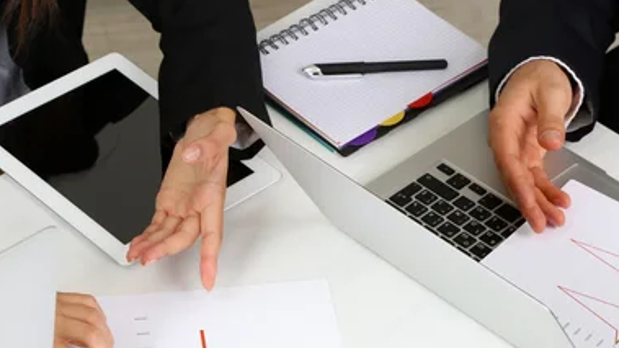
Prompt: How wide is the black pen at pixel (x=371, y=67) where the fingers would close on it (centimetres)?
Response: 0.9 centimetres

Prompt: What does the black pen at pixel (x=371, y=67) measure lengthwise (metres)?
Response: 0.117 metres

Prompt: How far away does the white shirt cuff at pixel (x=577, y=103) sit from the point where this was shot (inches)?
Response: 59.1 inches

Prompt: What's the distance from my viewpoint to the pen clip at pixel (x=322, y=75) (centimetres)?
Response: 151.8 centimetres

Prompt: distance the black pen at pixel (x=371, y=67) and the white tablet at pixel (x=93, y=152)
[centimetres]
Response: 23.8 centimetres

